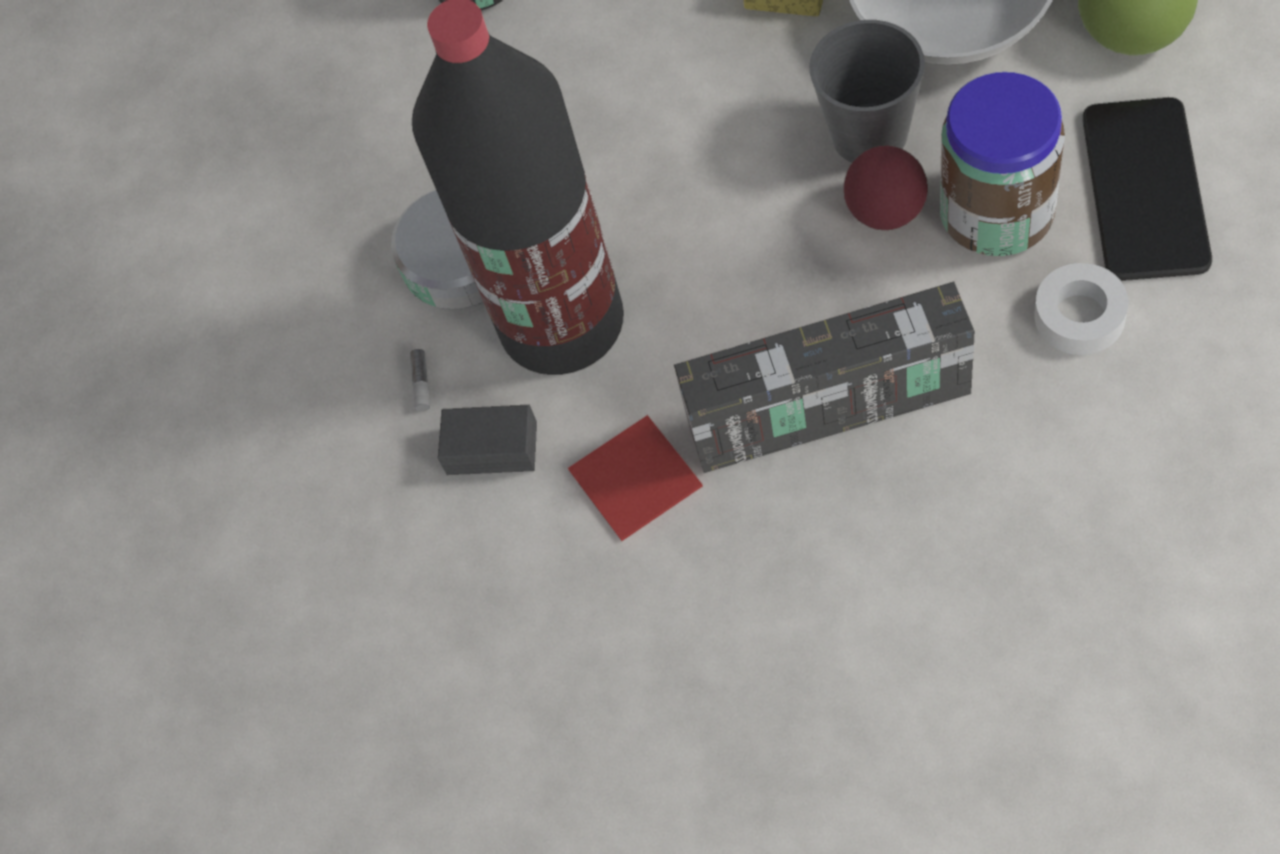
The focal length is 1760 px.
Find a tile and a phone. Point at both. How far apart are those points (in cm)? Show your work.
Tile: at (635, 477), depth: about 113.5 cm
Phone: at (1146, 189), depth: about 117.4 cm
Gap in the image plane: about 39.2 cm
Depth gap = 117.4 - 113.5 = 3.9 cm
Straight-line distance = sqrt(gap in the image plane^2 + depth gap^2) = sqrt(39.2^2 + 3.9^2) = 39.4 cm
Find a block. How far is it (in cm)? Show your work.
Position in the image: (487, 439)
Edges: (439, 442), (535, 437)
Span in pixels = sqrt((535 - 439)^2 + (442 - 437)^2) = 96 px
Actual span: about 6.3 cm
Distance = focal length * actual span / span in pixels = 1760 * 6.3 / 96 = 115.5 cm
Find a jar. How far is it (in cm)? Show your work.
Position in the image: (1001, 163)
Edges: (999, 255), (1004, 72)
Span in pixels = sqrt((1004 - 999)^2 + (255 - 72)^2) = 183 px
Actual span: about 12.2 cm
Distance = focal length * actual span / span in pixels = 1760 * 12.2 / 183 = 117.3 cm
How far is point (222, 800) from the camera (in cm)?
107.9
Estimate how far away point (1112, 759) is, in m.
1.014
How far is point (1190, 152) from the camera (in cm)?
118.3
